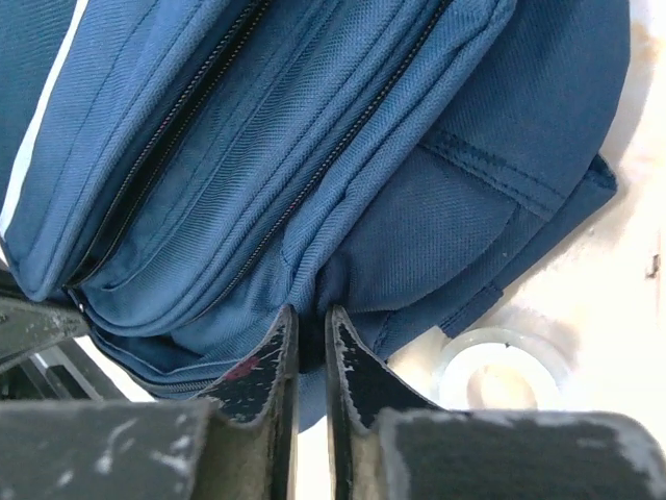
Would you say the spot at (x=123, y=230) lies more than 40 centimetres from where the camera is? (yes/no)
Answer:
no
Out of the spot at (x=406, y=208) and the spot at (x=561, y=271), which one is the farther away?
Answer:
The spot at (x=561, y=271) is further.
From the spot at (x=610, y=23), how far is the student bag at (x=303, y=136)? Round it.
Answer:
Approximately 9 centimetres.
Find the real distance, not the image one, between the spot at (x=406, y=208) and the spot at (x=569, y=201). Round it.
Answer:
I'd say 5 centimetres.
